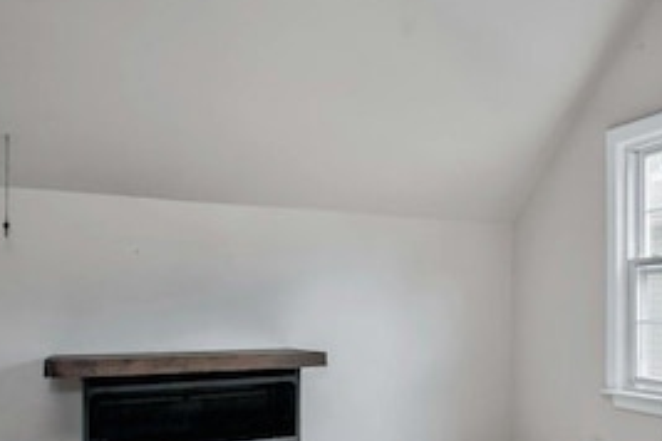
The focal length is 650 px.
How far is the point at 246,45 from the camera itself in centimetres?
310

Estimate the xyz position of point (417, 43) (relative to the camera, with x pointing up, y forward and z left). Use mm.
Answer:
(805, 3208, -438)

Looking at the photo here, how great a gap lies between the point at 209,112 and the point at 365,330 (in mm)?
1488

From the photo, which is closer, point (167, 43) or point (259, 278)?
point (167, 43)

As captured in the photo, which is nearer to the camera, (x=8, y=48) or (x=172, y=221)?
(x=8, y=48)

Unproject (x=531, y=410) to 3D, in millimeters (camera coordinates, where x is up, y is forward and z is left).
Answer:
(-1232, 3926, -1310)

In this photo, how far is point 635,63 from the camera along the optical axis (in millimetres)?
3327

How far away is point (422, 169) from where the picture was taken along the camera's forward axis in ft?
12.4

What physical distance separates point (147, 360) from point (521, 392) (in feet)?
7.87

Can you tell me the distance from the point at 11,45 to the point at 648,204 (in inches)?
117

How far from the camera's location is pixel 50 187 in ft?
11.2

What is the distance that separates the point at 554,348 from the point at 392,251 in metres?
1.17

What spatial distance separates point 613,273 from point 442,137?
1.20 metres

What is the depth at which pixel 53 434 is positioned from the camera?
323 cm

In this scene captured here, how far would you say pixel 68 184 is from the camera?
3.41 meters

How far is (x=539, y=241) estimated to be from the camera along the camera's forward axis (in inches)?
159

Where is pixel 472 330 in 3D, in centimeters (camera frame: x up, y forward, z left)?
(-73, 411, -94)

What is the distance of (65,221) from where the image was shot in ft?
11.2

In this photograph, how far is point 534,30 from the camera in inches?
128

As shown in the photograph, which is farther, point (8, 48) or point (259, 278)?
point (259, 278)

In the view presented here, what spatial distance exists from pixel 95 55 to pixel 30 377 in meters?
1.50
